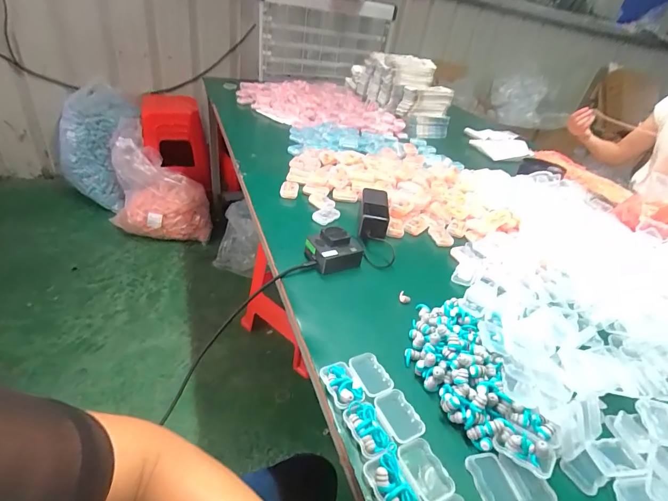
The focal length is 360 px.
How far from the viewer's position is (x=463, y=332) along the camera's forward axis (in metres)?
0.477

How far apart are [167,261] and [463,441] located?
5.225 feet

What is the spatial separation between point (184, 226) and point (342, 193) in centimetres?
125.2

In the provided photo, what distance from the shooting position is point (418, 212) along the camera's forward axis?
77.2 centimetres

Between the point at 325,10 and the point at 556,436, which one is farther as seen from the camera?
the point at 325,10

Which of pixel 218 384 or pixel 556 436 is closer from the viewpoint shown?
pixel 556 436

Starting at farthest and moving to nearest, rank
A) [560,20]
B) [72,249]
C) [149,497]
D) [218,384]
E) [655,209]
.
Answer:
1. [560,20]
2. [72,249]
3. [218,384]
4. [655,209]
5. [149,497]

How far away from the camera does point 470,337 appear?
477 mm

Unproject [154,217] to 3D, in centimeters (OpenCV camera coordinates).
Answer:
(-89.9, -16.6, 182.2)

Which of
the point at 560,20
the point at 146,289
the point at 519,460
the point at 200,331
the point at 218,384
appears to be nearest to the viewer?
the point at 519,460

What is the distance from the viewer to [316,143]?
43.33 inches

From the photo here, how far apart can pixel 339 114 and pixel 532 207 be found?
0.712 meters

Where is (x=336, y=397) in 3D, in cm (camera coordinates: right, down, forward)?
(0.3, 16.4, 40.5)

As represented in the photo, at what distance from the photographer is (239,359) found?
1252mm

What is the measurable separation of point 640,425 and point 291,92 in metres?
1.380

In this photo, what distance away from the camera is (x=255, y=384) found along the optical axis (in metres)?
1.172

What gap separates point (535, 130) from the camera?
8.152 ft

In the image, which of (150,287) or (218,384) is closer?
(218,384)

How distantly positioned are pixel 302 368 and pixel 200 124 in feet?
5.266

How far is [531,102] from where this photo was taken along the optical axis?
223.8cm

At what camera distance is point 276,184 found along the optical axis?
0.850m

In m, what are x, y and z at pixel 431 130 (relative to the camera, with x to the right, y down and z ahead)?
(0.331, -0.408, 1.239)

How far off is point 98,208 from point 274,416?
1688mm
